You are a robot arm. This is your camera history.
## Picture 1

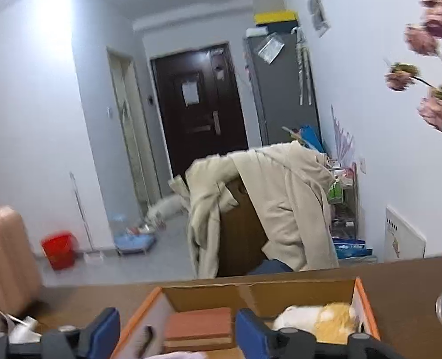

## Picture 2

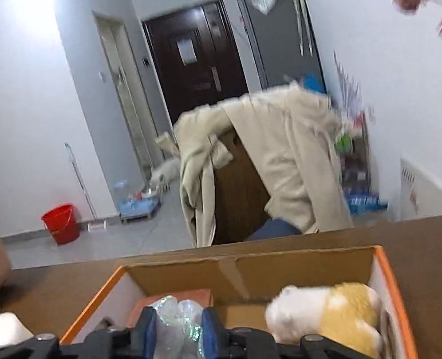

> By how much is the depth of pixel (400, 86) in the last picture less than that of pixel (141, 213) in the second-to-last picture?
2.60 m.
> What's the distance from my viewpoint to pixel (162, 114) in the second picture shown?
Approximately 4.64 m.
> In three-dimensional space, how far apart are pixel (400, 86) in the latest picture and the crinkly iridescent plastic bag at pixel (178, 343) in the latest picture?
Approximately 1.36 m.
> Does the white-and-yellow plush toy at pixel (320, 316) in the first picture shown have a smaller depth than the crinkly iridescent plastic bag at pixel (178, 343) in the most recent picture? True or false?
False.
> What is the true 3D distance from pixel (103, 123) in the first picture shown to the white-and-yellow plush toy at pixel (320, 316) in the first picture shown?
Approximately 3.06 m.
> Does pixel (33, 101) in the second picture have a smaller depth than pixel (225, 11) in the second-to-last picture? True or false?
True.
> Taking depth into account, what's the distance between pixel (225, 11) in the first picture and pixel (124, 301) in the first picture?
Approximately 4.60 m.
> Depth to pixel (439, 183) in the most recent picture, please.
Approximately 0.95 m.
